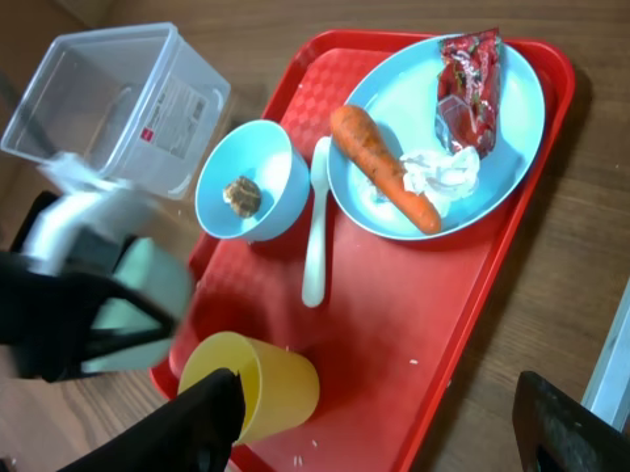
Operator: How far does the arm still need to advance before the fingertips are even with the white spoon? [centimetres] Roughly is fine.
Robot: 27
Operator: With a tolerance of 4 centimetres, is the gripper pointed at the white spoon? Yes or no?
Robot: No.
